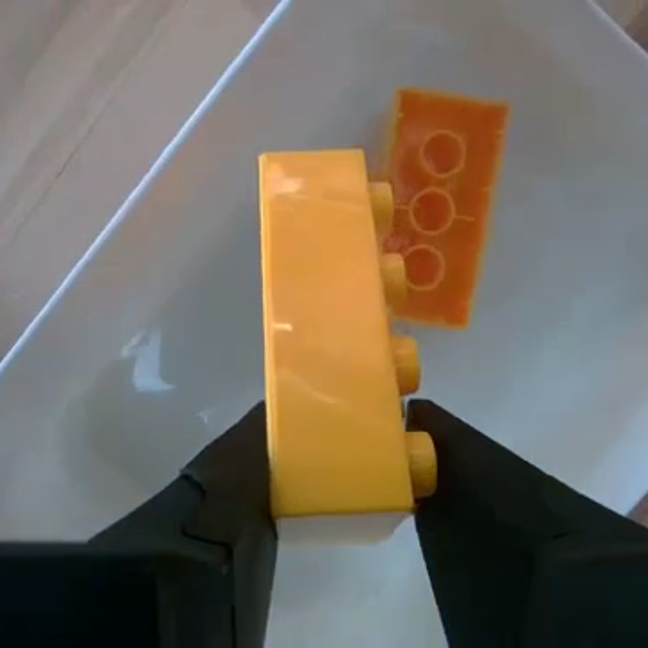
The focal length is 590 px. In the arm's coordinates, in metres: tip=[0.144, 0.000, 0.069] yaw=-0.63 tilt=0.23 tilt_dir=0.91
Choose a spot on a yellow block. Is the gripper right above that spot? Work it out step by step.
Yellow block: pixel (342, 369)
Where the gripper would land: (351, 431)
Offset right in the image ≈ -0.004 m
Offset up in the image ≈ 0.016 m
Image right, in the arm's axes = (cos(yaw), sin(yaw)) = (cos(-0.63), sin(-0.63)) = (0.808, -0.589)
Image up, in the arm's axes = (-sin(yaw), cos(yaw)) = (0.589, 0.808)
Move = offset right · image right + offset up · image up = -0.004 · (0.808, -0.589) + 0.016 · (0.589, 0.808) = (0.006, 0.015) m
Goal = tip + move = (0.144, 0.000) + (0.006, 0.015) = (0.150, 0.015) m
Length of the move = √(0.006² + 0.015²) = 0.016 m
Lined up (within 0.02 m)? 0.016 < 0.02, so yes
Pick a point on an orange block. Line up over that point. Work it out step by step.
Orange block: pixel (447, 134)
Where the gripper would land: (351, 431)
Offset right in the image ≈ 0.032 m
Offset up in the image ≈ 0.067 m
Image right, in the arm's axes = (cos(yaw), sin(yaw)) = (cos(-0.63), sin(-0.63)) = (0.808, -0.589)
Image up, in the arm's axes = (-sin(yaw), cos(yaw)) = (0.589, 0.808)
Move = offset right · image right + offset up · image up = 0.032 · (0.808, -0.589) + 0.067 · (0.589, 0.808) = (0.065, 0.035) m
Goal = tip + move = (0.144, 0.000) + (0.065, 0.035) = (0.209, 0.035) m
Length of the move = √(0.065² + 0.035²) = 0.074 m
Lined up before the move (within 0.02 m)? 0.074 ≥ 0.02, so no
